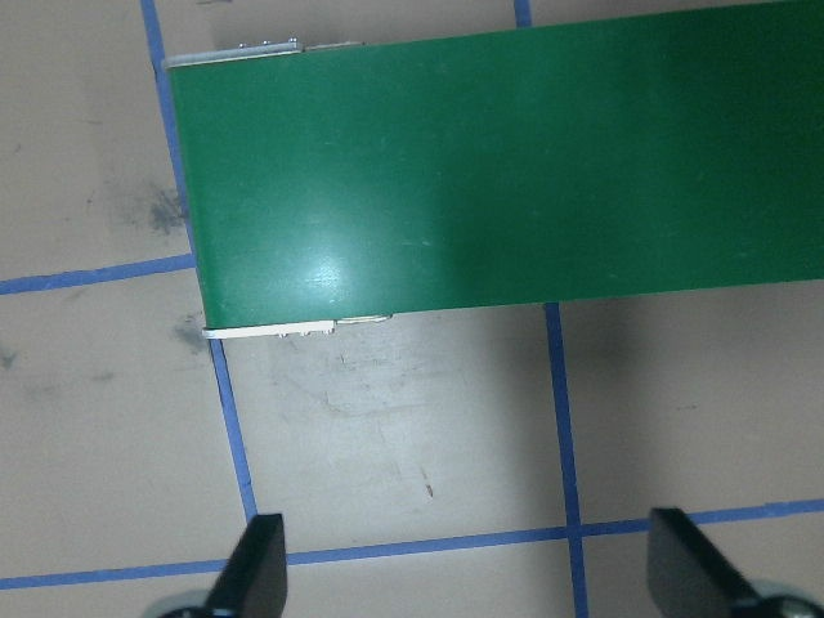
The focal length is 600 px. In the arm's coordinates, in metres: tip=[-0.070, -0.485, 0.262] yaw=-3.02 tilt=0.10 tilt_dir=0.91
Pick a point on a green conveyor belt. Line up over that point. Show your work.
Green conveyor belt: pixel (636, 155)
Spot straight below the gripper: (458, 327)
Error right in the image ≈ 0.098 m
Error up in the image ≈ 0.113 m
Image right, in the arm's axes = (cos(yaw), sin(yaw)) = (cos(-3.02), sin(-3.02)) = (-0.993, -0.121)
Image up, in the arm's axes = (-sin(yaw), cos(yaw)) = (0.121, -0.993)
Move = error right · image right + error up · image up = 0.098 · (-0.993, -0.121) + 0.113 · (0.121, -0.993) = (-0.084, -0.124) m
Target = tip + move = (-0.070, -0.485) + (-0.084, -0.124) = (-0.154, -0.609) m
Distance to move = √((-0.084)² + (-0.124)²) = 0.150 m
Lined up to begin with (within 0.02 m)? 0.150 ≥ 0.02, so no
